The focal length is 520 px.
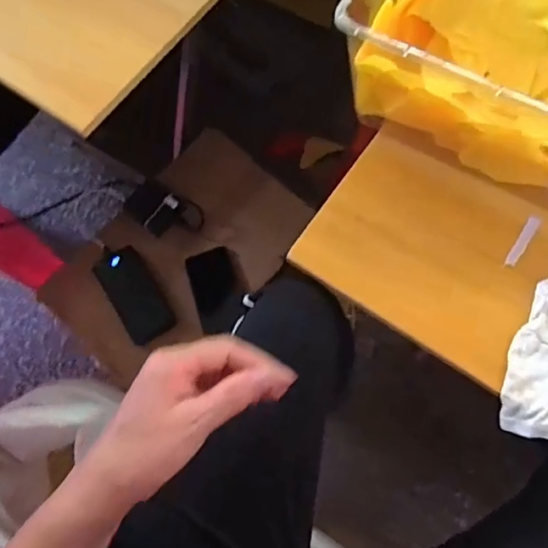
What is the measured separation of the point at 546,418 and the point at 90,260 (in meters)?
0.702

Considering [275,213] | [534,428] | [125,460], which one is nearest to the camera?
[125,460]

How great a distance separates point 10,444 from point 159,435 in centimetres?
49.8

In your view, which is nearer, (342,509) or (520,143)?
(520,143)

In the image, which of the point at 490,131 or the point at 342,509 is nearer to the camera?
the point at 490,131

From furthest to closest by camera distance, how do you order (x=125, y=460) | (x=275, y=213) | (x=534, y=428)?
(x=275, y=213) → (x=534, y=428) → (x=125, y=460)

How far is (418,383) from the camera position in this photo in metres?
0.885

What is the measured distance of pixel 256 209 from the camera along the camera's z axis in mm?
842

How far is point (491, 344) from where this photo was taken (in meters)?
0.465

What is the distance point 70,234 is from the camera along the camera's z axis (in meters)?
1.081

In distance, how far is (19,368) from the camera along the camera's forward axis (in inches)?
39.57

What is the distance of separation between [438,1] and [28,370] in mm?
916

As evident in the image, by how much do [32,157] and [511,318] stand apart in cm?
103.0

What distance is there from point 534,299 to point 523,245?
0.057 metres

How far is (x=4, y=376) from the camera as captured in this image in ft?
3.262

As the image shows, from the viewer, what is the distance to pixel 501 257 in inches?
19.63

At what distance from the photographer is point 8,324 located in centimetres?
104.5

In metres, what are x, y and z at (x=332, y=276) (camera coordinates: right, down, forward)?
(0.055, 0.003, 0.499)

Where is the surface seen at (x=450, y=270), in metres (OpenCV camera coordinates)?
(0.165, -0.004, 0.484)

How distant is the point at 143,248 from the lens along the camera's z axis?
852 mm

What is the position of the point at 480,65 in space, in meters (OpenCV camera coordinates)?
(0.200, -0.201, 0.502)

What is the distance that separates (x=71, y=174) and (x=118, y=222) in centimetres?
36.6
